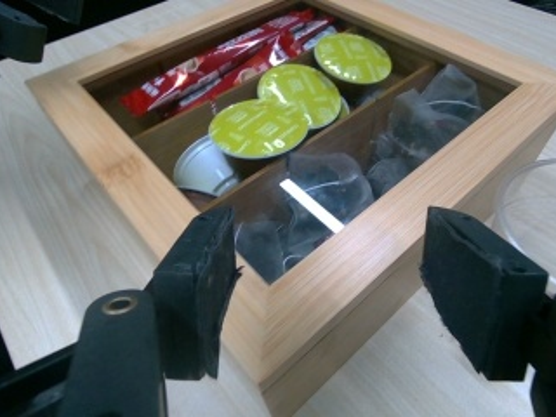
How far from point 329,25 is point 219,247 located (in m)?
0.254

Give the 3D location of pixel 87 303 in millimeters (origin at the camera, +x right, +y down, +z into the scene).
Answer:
(-116, 58, 235)

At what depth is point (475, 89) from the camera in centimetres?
22.0

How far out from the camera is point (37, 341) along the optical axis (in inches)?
8.76

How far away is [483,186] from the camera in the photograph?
17.3 cm

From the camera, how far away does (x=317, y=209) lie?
0.198 metres

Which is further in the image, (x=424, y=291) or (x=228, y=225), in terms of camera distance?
(x=424, y=291)

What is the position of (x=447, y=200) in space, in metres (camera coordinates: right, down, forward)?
(0.071, -0.003, 0.155)

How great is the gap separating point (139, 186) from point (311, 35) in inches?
7.08

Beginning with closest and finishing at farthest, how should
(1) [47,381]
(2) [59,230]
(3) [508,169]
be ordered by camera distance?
(1) [47,381] < (3) [508,169] < (2) [59,230]

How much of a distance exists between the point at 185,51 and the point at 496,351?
257 millimetres

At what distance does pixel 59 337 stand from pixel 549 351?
24.0 cm

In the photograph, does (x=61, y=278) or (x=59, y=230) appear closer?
(x=61, y=278)

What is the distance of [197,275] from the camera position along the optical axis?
0.070 m

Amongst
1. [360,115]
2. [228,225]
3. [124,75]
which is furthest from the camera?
[124,75]

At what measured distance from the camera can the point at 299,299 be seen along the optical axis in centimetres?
13.2

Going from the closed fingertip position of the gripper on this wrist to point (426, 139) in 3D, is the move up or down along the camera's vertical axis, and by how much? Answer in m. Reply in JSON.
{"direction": "up", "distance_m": 0.044}

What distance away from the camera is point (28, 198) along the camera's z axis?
0.960 feet

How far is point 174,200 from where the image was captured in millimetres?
164

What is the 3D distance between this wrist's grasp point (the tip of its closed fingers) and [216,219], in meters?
0.035

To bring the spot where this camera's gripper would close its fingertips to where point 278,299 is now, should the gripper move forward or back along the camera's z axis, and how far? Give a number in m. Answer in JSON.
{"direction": "forward", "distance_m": 0.020}

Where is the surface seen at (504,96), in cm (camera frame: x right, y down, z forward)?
(13.4, -6.6, 21.5)

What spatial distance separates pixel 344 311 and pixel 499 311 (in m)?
0.070

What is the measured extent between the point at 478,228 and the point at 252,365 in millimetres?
78

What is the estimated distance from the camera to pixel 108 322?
0.205 feet

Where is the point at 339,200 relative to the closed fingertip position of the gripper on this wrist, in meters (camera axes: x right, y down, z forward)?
(0.018, -0.010, 0.082)
